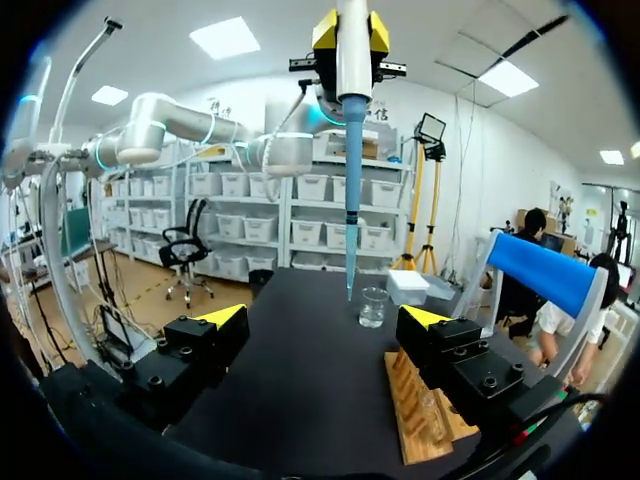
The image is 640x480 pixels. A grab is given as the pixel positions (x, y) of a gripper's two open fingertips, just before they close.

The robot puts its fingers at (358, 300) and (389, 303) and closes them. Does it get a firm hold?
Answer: Yes

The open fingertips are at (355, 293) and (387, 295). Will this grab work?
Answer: No

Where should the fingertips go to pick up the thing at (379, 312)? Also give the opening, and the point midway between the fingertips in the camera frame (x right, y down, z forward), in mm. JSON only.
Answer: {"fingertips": [[356, 301], [390, 306]], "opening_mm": 84, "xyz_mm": [118, 168, 473]}

